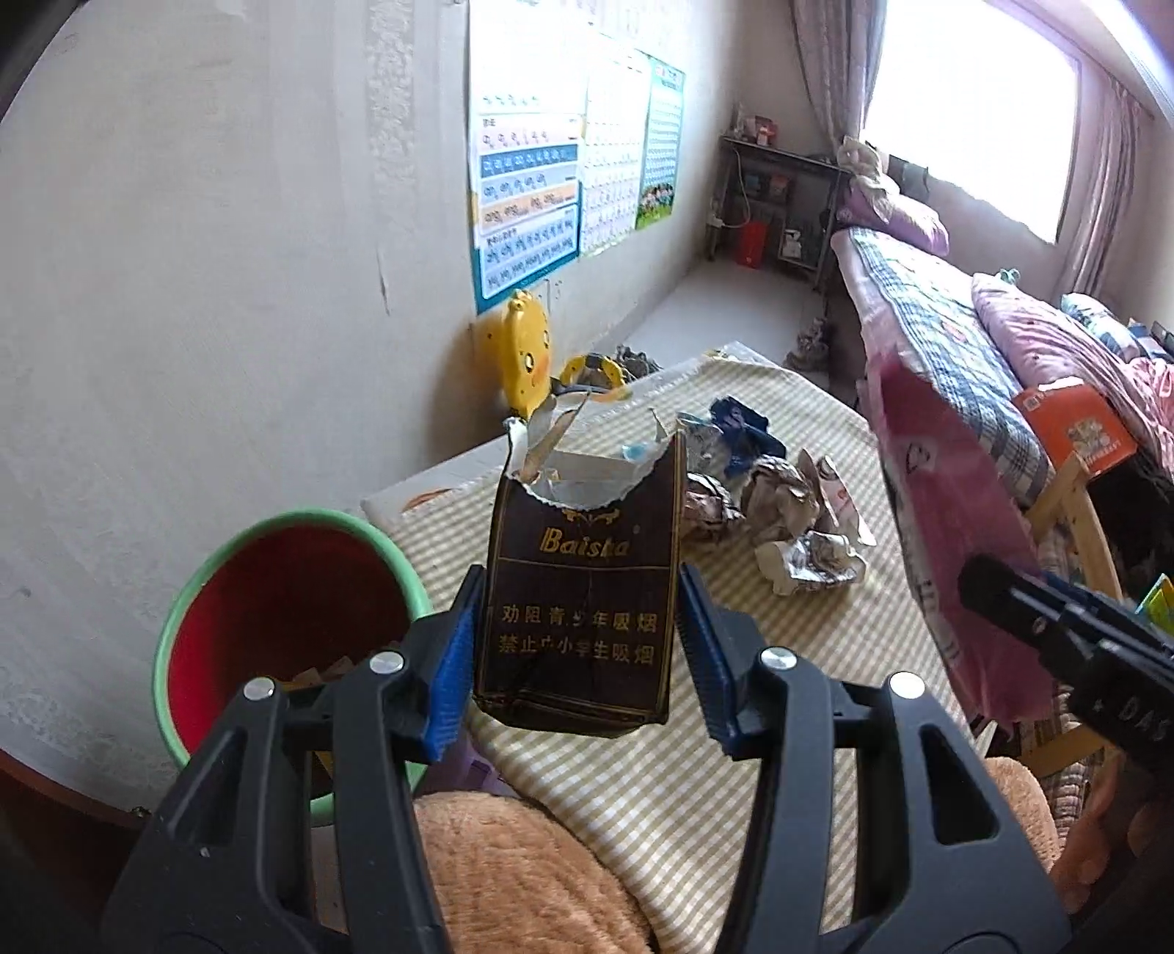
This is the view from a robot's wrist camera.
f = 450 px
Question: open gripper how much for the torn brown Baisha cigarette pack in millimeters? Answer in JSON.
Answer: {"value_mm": 43}

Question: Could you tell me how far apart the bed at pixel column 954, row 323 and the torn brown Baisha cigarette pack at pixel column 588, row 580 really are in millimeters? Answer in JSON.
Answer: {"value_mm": 1185}

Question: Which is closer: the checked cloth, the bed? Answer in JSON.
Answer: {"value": "checked cloth"}

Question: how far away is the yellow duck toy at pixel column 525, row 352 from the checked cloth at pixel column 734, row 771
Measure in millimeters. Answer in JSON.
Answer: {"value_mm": 706}

